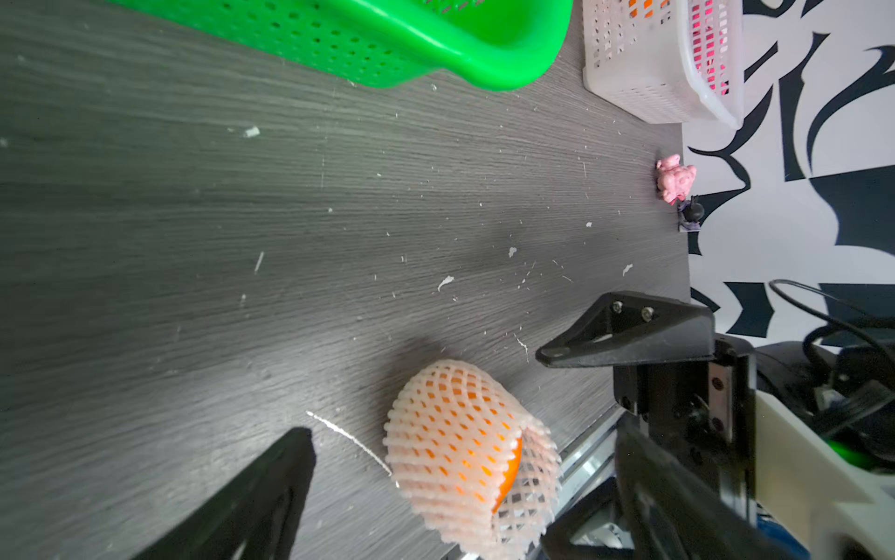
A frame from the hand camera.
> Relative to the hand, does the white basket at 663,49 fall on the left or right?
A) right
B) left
A
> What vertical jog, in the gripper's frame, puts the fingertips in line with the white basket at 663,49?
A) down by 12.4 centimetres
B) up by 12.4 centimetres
B
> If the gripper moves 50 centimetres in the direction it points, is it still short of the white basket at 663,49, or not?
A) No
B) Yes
A
